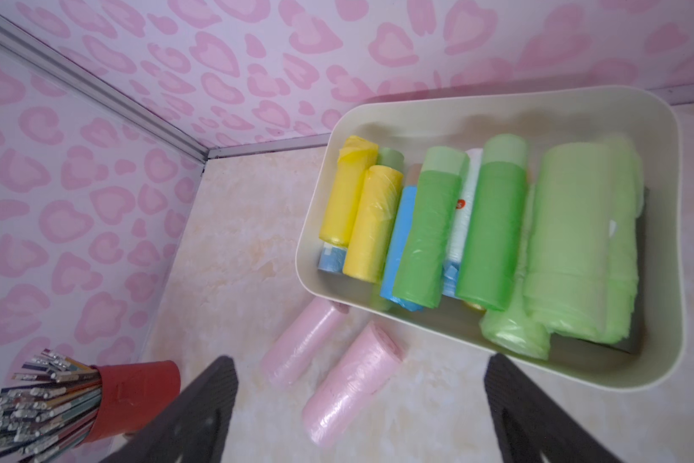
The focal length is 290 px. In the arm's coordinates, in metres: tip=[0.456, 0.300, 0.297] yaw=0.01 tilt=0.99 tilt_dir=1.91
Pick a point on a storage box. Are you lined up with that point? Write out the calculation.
Storage box: pixel (552, 119)
Spot straight below the gripper: (466, 364)
Offset right in the picture ~ 0.135 m
Offset up in the picture ~ 0.236 m
Picture right, in the arm's axes = (cos(yaw), sin(yaw)) = (cos(0.01), sin(0.01)) = (1.000, 0.010)
Picture up, in the arm's axes = (-sin(yaw), cos(yaw)) = (-0.010, 1.000)
Move = offset right * picture right + offset up * picture up = 0.135 * (1.000, 0.010) + 0.236 * (-0.010, 1.000) = (0.133, 0.237) m
Target = tip + move = (0.456, 0.300) + (0.133, 0.237) = (0.589, 0.537) m
Length of the move = sqrt(0.133**2 + 0.237**2) = 0.272 m
Lined up (within 0.02 m)? 0.272 >= 0.02, so no
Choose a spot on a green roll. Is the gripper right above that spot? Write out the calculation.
Green roll: pixel (493, 237)
Spot straight below the gripper: (466, 364)
Offset right in the picture ~ 0.051 m
Offset up in the picture ~ 0.093 m
Picture right, in the arm's axes = (cos(yaw), sin(yaw)) = (cos(0.01), sin(0.01)) = (1.000, 0.010)
Picture up, in the arm's axes = (-sin(yaw), cos(yaw)) = (-0.010, 1.000)
Move = offset right * picture right + offset up * picture up = 0.051 * (1.000, 0.010) + 0.093 * (-0.010, 1.000) = (0.050, 0.094) m
Target = tip + move = (0.456, 0.300) + (0.050, 0.094) = (0.506, 0.394) m
Length of the move = sqrt(0.050**2 + 0.094**2) = 0.106 m
Lined up (within 0.02 m)? 0.106 >= 0.02, so no
